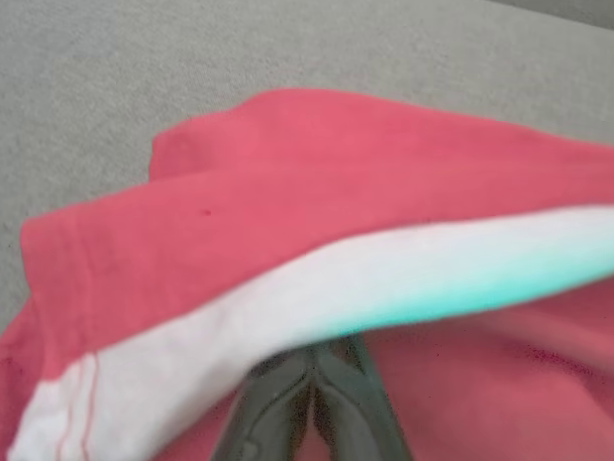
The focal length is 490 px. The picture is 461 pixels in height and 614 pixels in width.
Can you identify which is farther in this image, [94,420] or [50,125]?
[50,125]

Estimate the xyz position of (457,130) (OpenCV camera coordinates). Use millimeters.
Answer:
(39, -26, 129)

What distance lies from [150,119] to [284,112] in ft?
0.26

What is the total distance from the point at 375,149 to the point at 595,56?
15.4 centimetres

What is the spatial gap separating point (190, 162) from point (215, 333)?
0.07m

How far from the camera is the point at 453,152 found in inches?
4.88

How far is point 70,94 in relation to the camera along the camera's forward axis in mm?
210

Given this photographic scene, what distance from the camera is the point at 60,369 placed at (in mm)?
99

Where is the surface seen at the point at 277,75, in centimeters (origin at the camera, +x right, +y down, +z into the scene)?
(-1.2, -6.5, 21.1)

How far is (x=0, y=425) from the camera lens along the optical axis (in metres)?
0.10

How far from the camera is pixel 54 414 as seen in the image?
93mm

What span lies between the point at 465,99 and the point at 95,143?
0.476 feet

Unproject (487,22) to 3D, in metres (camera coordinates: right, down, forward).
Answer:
(0.086, -0.099, 0.240)

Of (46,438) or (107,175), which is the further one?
(107,175)

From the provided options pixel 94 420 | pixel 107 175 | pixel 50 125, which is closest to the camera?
pixel 94 420

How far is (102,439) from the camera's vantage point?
8.8 cm

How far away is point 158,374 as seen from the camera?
0.09 meters

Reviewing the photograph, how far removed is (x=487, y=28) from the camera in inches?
9.30

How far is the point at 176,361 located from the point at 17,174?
130mm

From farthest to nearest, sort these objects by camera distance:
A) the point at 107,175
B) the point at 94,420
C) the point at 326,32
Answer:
the point at 326,32
the point at 107,175
the point at 94,420

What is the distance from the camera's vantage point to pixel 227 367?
86 mm

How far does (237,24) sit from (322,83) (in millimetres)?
66

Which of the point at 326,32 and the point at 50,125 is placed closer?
the point at 50,125
